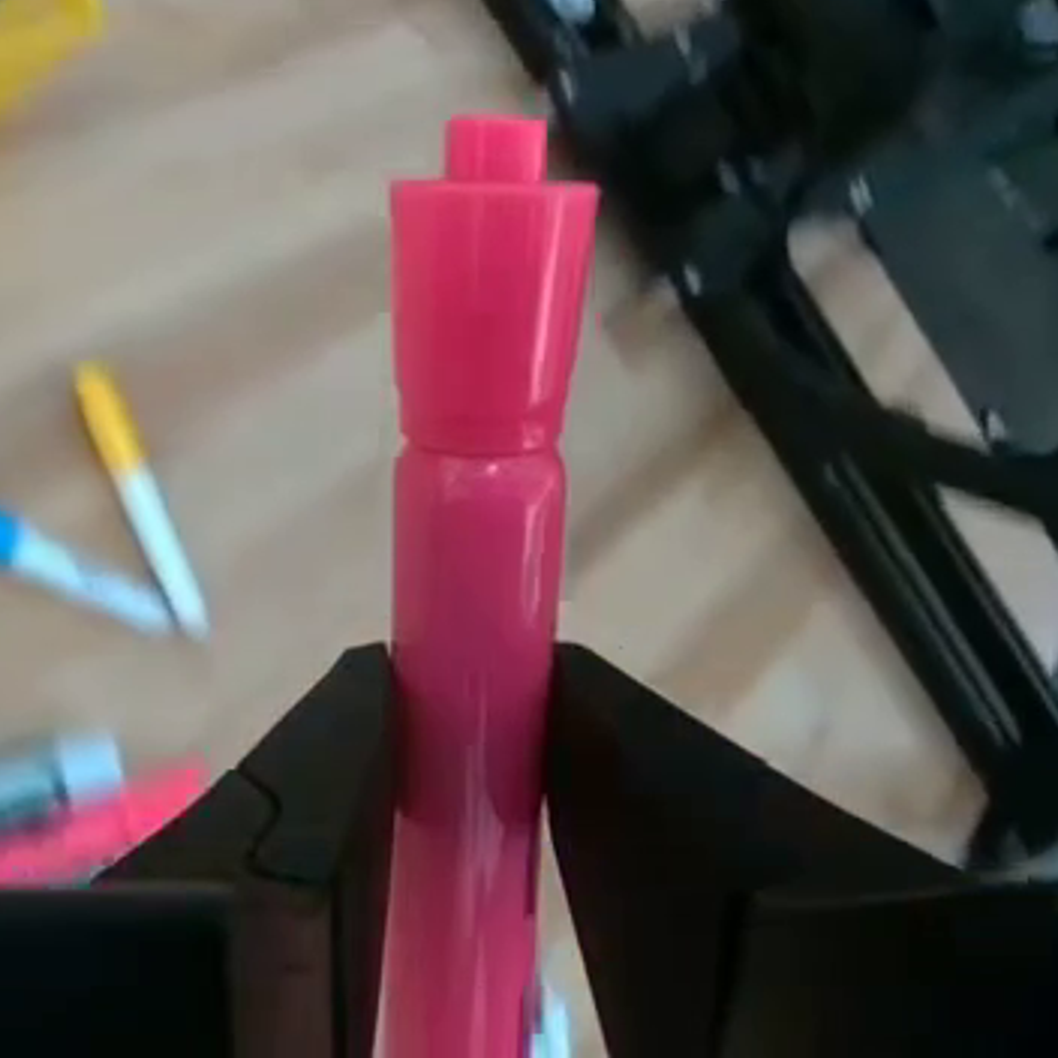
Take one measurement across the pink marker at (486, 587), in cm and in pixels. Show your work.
Physical span ≈ 1.6 cm
Edges: (395, 587), (557, 588)
Apparent span = √((557 − 395)² + (588 − 587)²) = 162 px
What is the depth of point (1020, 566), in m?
0.557
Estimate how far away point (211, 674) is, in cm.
31.1
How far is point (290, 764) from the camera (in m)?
0.075
